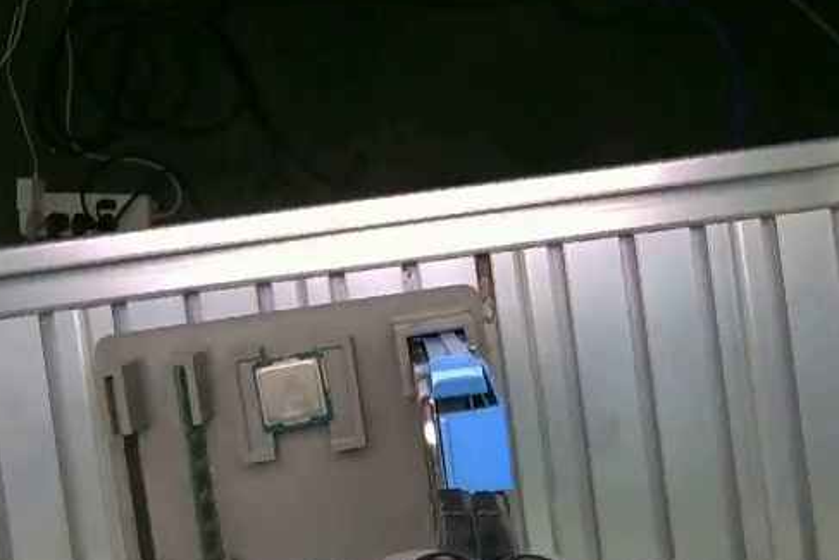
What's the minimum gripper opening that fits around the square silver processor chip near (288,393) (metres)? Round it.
0.03 metres, roughly.
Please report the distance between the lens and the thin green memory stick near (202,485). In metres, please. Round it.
Roughly 0.35 metres from the viewpoint.
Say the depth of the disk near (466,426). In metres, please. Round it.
Roughly 0.21 metres from the viewpoint.
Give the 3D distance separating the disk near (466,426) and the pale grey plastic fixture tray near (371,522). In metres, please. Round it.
Approximately 0.18 metres.
